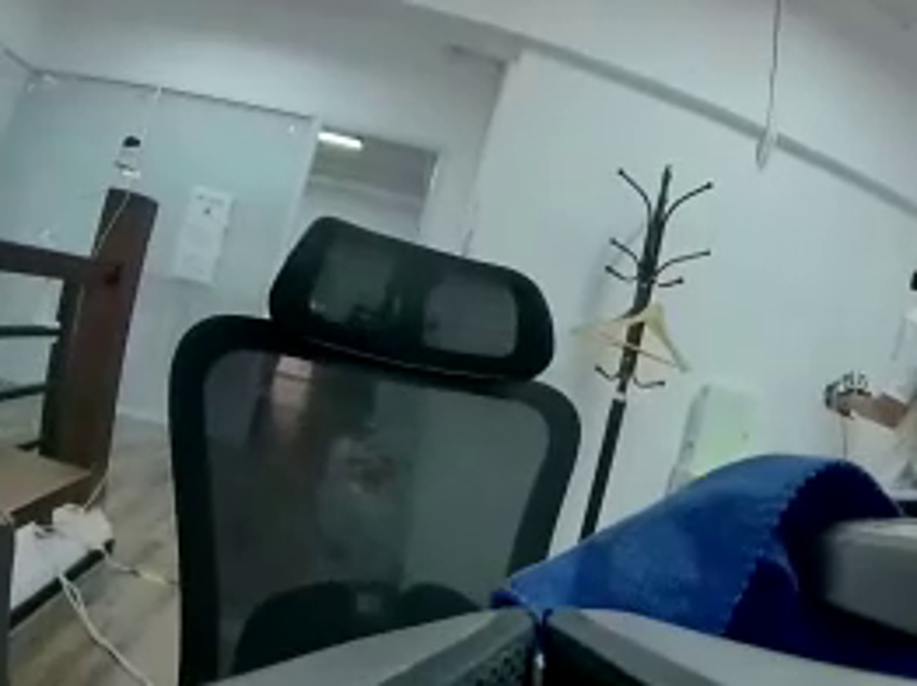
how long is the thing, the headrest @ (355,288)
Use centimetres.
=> Around 33.7 cm, longest side.
